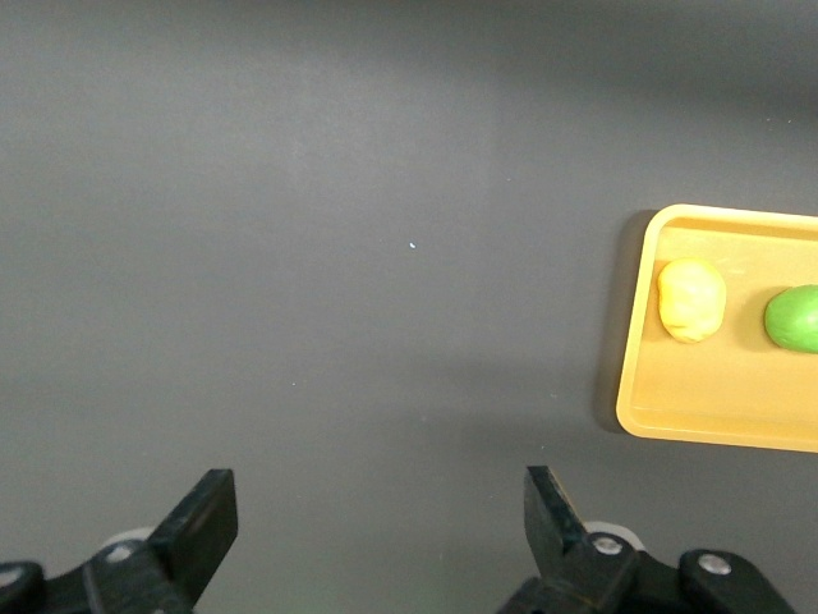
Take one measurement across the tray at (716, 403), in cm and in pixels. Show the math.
Actual span ≈ 26.4 cm
Edge pixels: (715, 443), (735, 210)
Apparent span = √((735 − 715)² + (443 − 210)²) = 234 px
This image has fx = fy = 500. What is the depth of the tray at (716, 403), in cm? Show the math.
Depth = focal length × actual span ÷ apparent span = 500 × 26.4 ÷ 234 = 56.4 cm
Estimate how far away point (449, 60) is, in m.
0.531
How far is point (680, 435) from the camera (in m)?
0.569
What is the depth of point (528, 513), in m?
0.144
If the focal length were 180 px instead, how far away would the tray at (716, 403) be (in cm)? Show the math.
Depth = focal length × actual span ÷ apparent span = 180 × 26.4 ÷ 234 = 20.3 cm
